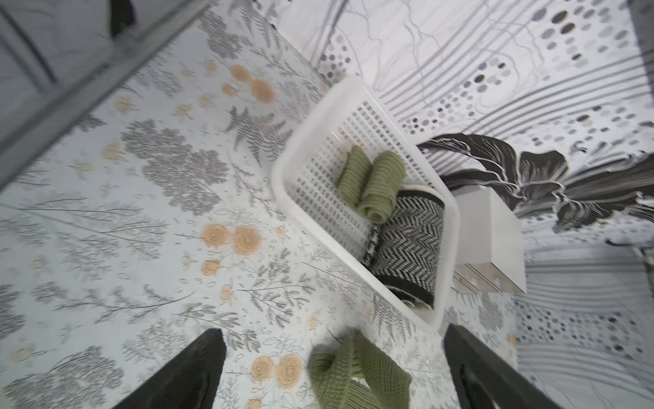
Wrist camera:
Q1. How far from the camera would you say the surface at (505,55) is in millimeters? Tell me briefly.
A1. Roughly 388 mm.

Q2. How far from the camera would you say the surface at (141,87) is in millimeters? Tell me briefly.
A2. Roughly 297 mm.

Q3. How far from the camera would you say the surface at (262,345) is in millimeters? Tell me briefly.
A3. Roughly 313 mm.

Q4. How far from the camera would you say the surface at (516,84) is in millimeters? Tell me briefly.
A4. Roughly 417 mm.

